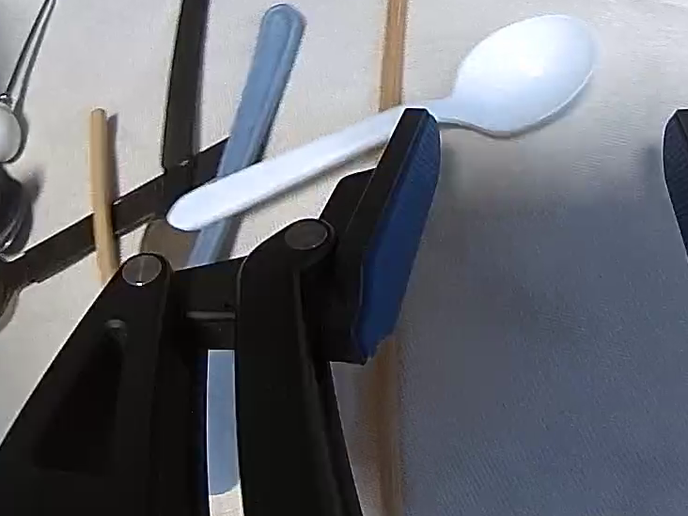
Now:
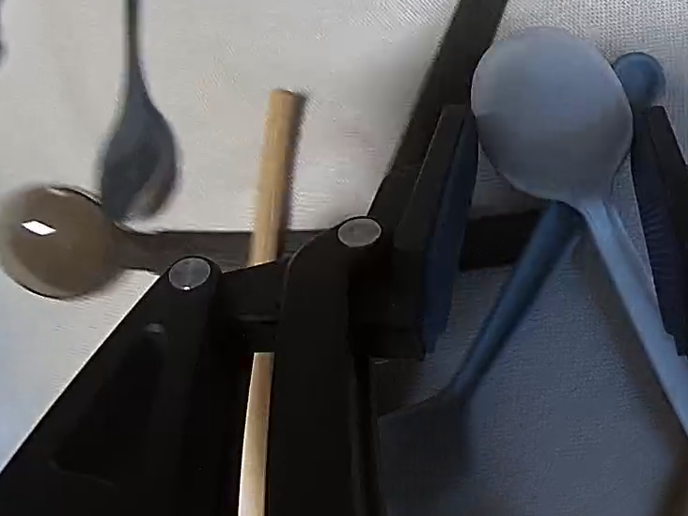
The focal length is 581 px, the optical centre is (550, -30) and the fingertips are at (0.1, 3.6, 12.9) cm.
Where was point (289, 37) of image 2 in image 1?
[83, 93]
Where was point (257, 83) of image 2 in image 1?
[70, 128]
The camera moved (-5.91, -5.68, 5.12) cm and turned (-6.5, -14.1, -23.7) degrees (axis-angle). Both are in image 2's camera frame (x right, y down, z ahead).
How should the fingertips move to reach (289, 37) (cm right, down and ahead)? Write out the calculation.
Match in image 1: (83, 93)
Lens distortion: too large to triangulate
Estimated depth ≈ 14.7 cm
Right of the camera ≈ -7.2 cm
Down from the camera ≈ 1.8 cm
From the fingertips = (right, down, depth) - fingertips = (-7.2, 1.8, 14.7) - (0.1, 3.6, 12.9) = (-7.3, -1.8, 1.8) cm
Between the fingers? no
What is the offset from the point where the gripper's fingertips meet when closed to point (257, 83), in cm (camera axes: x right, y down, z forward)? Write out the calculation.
Match in image 1: (70, 128)
Lens distortion: too large to triangulate
Estimated depth ≈ 13.9 cm
Right of the camera ≈ -7.9 cm
Down from the camera ≈ 3.0 cm
From the fingertips = (right, down, depth) - fingertips = (-7.9, 3.0, 13.9) - (0.1, 3.6, 12.9) = (-8.0, -0.6, 1.0) cm
Between the fingers? no
